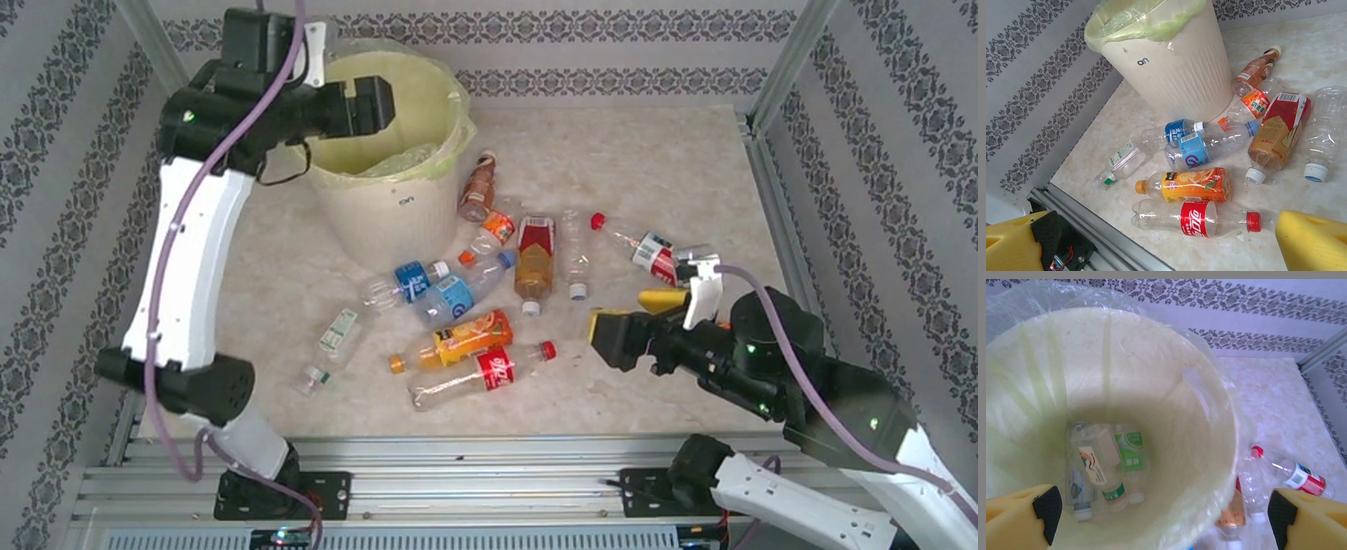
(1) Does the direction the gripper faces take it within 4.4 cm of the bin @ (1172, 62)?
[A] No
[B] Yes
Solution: [B]
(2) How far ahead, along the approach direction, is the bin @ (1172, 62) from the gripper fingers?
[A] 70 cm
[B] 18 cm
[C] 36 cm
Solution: [C]
